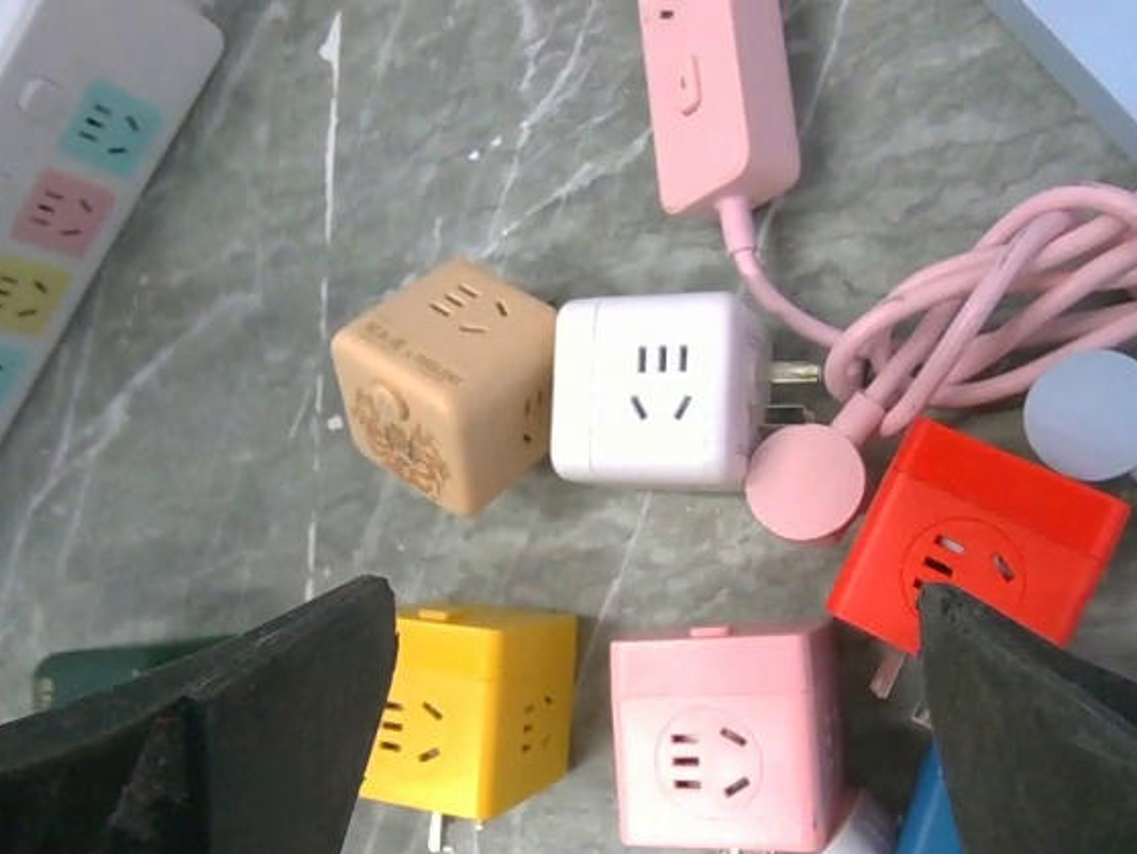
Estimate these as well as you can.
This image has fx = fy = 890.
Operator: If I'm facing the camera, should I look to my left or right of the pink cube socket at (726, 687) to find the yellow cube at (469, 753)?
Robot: right
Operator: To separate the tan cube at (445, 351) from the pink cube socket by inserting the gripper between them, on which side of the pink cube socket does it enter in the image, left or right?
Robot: left
